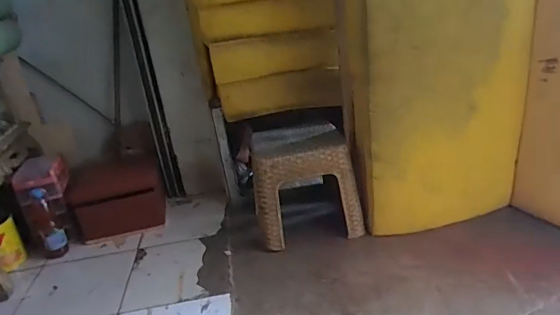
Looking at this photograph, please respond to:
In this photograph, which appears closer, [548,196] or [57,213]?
[548,196]

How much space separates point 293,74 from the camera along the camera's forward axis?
4.493 feet

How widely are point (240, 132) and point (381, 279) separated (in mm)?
735

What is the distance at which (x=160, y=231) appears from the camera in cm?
140.0

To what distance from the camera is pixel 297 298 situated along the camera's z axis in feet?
3.455

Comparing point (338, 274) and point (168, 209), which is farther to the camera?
point (168, 209)

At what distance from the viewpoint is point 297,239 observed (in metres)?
1.335

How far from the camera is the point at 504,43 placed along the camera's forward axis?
1.058m

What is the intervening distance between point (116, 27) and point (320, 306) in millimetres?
1148

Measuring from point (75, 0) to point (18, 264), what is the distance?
2.913 ft

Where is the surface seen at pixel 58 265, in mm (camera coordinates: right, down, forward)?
(-673, 328, 1266)

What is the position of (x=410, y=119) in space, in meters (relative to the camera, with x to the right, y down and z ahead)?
(0.346, -0.101, 1.107)

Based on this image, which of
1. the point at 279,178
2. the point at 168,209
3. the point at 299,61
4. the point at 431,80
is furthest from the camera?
the point at 168,209

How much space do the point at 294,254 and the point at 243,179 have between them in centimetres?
44.6

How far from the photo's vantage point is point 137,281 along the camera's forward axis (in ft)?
3.874

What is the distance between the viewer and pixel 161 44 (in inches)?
57.59

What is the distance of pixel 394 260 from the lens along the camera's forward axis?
111.1 centimetres

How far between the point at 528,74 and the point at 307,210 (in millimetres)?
828

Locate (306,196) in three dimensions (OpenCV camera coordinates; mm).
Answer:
(98, 146, 1547)

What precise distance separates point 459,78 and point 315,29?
463mm

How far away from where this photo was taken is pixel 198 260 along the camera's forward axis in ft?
4.032

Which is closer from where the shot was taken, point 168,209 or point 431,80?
point 431,80

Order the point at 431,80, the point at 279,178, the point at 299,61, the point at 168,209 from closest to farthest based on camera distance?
the point at 431,80
the point at 279,178
the point at 299,61
the point at 168,209
